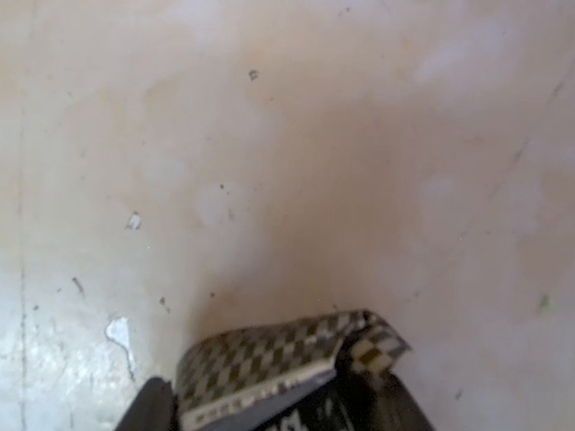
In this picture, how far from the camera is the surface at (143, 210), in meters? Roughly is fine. 0.10 m from the camera.
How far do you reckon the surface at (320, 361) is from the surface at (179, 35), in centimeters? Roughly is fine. It's about 7 cm.
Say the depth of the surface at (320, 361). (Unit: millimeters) The surface at (320, 361) sits about 90 mm away.
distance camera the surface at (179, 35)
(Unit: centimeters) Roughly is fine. About 10 cm.
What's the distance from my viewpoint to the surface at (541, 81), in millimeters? Roughly 102 mm from the viewpoint.
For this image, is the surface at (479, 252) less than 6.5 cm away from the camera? Nope
